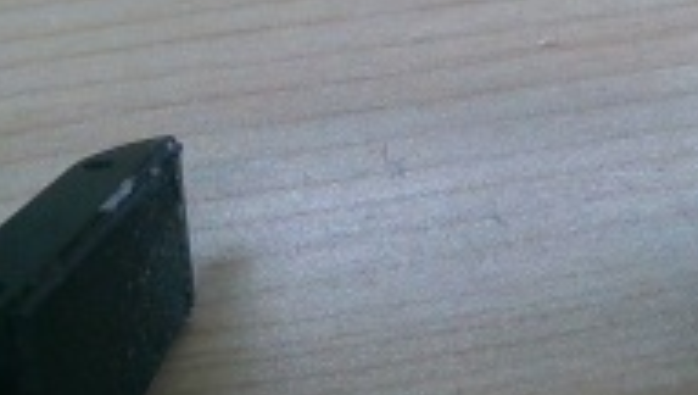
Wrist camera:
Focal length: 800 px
Which object has the greater depth, the spot at x=469, y=312 or the spot at x=107, y=356?
A) the spot at x=107, y=356
B) the spot at x=469, y=312
B
how far away is the spot at x=579, y=283 from the camera in this shot
A) 10.1 cm
B) 29.6 cm
C) 17.3 cm
D) 50.6 cm
A
How far into the scene is the spot at x=327, y=330, counting from the camera?
A) 21.9 cm
B) 14.9 cm
C) 10.1 cm
C
Could you estimate how far the spot at x=652, y=206 is from the camera?
A) 10.5 cm
B) 5.8 cm
C) 18.7 cm
D) 33.5 cm
A
For this image, determine the depth of the spot at x=268, y=144.
A) 18.6 cm
B) 11.3 cm
B
